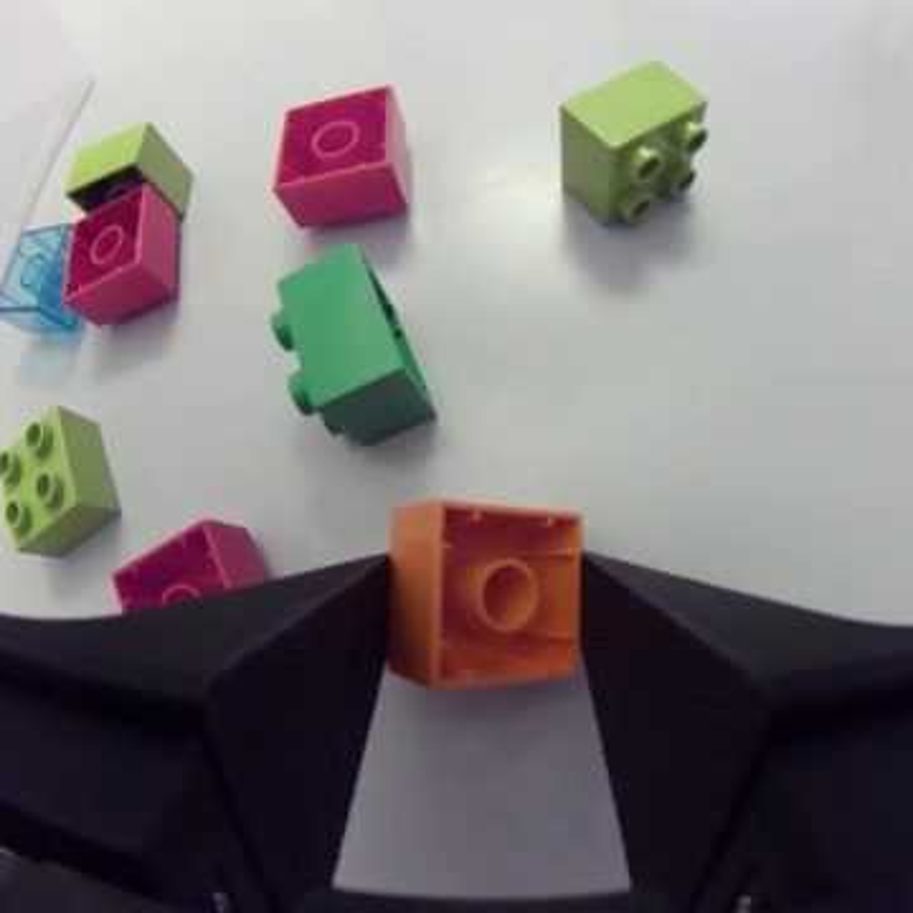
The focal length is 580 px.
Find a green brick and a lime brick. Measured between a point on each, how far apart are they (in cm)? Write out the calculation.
Green brick: at (358, 384), depth ≈ 10.5 cm
Lime brick: at (59, 495), depth ≈ 12.0 cm
Difference across the image ≈ 9.2 cm
Depth difference = 12.0 − 10.5 = 1.5 cm
Distance = √(difference across the image² + depth difference²) = √(9.2² + 1.5²) = 9.3 cm
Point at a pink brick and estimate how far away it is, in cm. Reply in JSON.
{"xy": [341, 161], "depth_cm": 13.7}
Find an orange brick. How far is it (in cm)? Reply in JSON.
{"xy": [488, 559], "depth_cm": 10.0}
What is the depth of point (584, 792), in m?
0.11
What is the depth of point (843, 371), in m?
0.12
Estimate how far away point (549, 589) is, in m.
0.10
